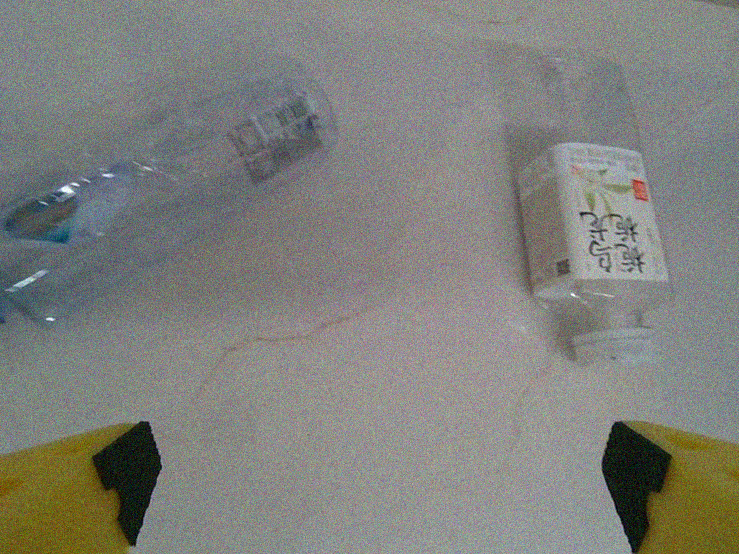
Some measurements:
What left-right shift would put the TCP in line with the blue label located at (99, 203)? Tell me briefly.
About 106 millimeters to the left, I think.
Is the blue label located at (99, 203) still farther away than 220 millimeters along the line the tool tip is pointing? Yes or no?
no
